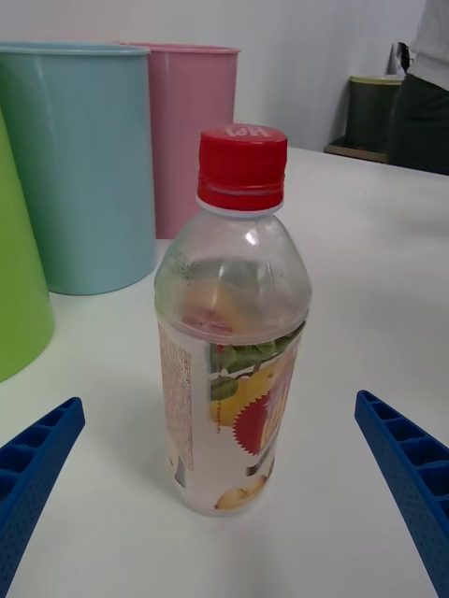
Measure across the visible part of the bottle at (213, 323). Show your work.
Physical size ~ 6.2 cm
Edges: (158, 328), (307, 315)
Size in pixels = sqrt((307 - 158)**2 + (328 - 315)**2) = 150 px
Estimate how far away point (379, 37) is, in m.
1.649
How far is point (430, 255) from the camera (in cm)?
49.9
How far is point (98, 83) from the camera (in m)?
0.290
